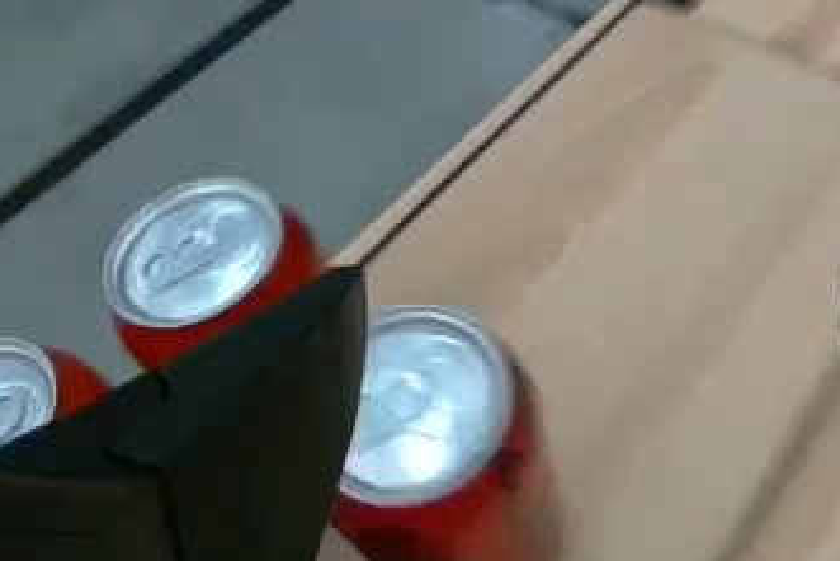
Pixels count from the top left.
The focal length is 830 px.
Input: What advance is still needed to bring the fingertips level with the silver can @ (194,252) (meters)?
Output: The silver can @ (194,252) is 0.124 meters ahead.
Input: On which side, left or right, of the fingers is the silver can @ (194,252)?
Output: The answer is left.
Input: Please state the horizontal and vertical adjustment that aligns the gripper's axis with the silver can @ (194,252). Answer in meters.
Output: Go 0.111 meters left and 0.054 meters down.
